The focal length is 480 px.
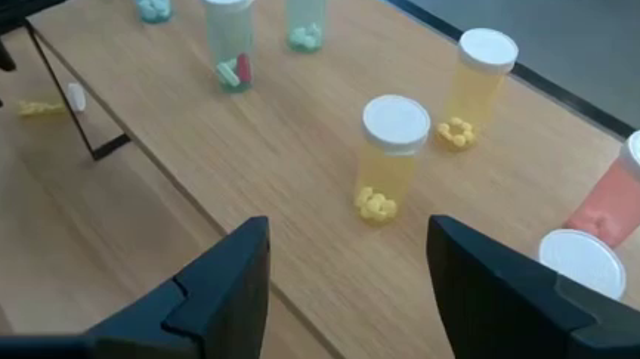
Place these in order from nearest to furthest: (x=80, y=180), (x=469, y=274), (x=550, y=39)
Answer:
(x=469, y=274) < (x=80, y=180) < (x=550, y=39)

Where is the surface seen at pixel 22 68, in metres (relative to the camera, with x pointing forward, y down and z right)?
(0.490, -0.117, -0.314)

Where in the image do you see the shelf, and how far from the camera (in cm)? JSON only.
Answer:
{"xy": [346, 241], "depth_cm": 22.4}

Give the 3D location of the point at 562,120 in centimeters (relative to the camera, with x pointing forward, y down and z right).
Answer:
(27.8, -3.4, 14.0)

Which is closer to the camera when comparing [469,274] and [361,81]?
[469,274]

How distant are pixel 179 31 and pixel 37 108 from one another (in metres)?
0.234

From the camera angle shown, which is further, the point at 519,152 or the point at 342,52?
the point at 342,52

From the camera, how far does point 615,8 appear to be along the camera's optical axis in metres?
2.153

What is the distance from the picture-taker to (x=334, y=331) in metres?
0.198

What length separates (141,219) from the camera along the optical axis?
1.285 feet

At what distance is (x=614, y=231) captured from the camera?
0.212 meters

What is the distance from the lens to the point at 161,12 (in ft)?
1.018

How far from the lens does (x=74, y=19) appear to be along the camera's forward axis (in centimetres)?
31.1

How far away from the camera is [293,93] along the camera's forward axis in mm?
282

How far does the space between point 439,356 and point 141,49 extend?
0.244 meters

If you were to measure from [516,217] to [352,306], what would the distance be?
0.315 ft

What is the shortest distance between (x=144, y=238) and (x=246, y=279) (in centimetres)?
32.9

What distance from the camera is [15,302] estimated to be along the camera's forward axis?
13.57 inches
